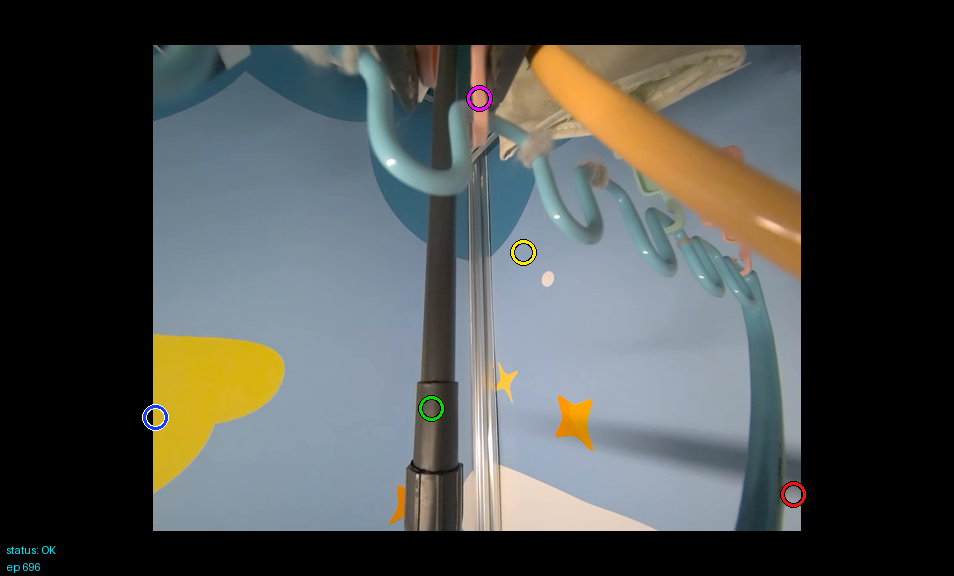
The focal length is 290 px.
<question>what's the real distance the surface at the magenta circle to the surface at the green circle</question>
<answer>14.8 centimetres</answer>
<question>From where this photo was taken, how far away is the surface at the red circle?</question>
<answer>24.0 centimetres</answer>
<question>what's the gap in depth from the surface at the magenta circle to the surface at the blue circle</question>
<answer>22.0 centimetres</answer>
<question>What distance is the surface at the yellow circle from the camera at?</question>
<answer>52.8 centimetres</answer>
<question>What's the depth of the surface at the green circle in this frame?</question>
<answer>17.1 centimetres</answer>
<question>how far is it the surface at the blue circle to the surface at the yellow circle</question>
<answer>52.1 centimetres</answer>
